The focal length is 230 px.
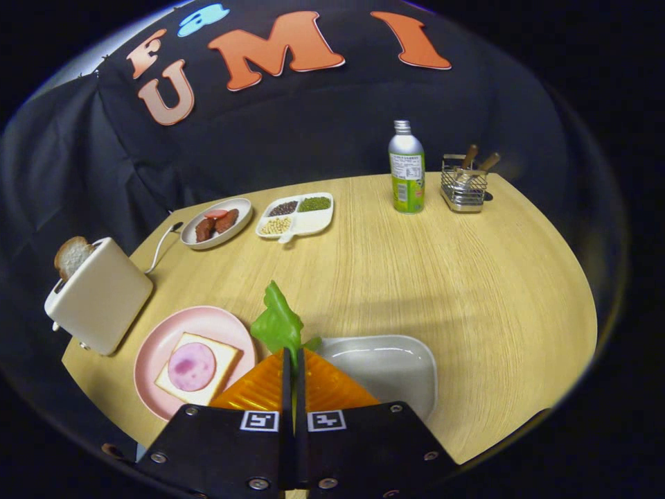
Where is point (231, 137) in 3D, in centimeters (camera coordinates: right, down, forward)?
(-33.1, -45.7, 64.7)

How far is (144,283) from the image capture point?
0.34 meters

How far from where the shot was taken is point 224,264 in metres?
0.40

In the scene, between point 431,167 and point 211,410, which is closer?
point 211,410

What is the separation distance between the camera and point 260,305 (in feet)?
1.01

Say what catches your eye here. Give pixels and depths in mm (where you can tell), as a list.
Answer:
- oval dish (217, 223): 506 mm
- wire basket (463, 184)
- pink plate (157, 346): 232 mm
- greens (279, 321)
- bread slice (72, 255)
- tabletop (400, 277): 305 mm

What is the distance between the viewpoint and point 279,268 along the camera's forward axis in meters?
0.36

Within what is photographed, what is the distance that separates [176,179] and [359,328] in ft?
3.61

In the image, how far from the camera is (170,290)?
0.37m

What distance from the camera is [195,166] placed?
77.1 cm

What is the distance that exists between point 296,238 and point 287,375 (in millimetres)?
332

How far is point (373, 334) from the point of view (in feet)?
0.80

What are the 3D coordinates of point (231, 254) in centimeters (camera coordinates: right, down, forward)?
(-20.1, 1.1, 42.1)

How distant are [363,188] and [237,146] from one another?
496 mm

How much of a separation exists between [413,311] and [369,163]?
542mm

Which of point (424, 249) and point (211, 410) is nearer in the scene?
point (211, 410)

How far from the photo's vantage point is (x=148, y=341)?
22.6 centimetres

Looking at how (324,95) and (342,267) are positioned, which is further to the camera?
(324,95)
